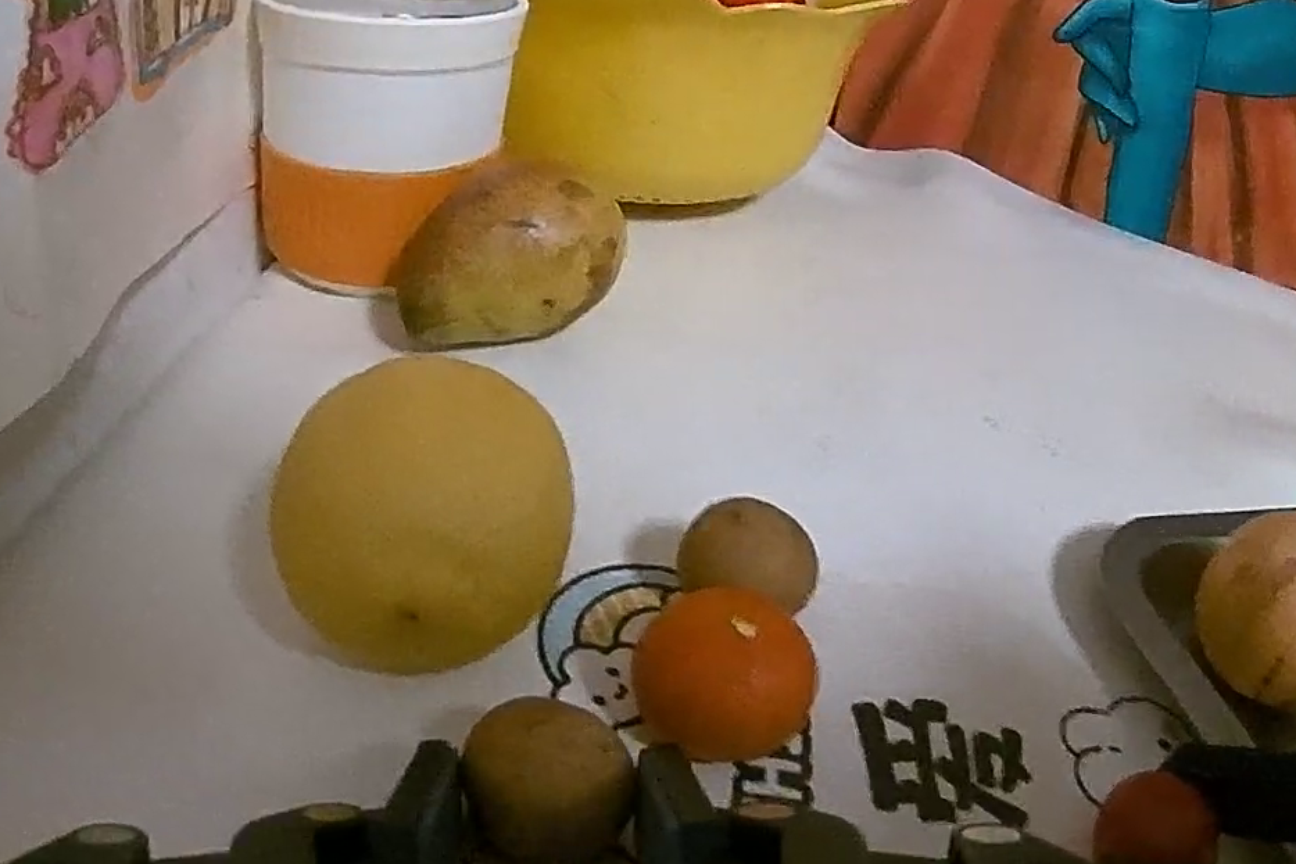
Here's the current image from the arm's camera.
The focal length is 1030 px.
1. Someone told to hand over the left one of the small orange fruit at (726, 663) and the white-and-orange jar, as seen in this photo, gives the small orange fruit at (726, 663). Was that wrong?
yes
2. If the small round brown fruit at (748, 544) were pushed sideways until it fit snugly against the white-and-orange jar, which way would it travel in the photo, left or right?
left
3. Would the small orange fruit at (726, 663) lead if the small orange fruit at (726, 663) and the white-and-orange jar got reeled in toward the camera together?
yes
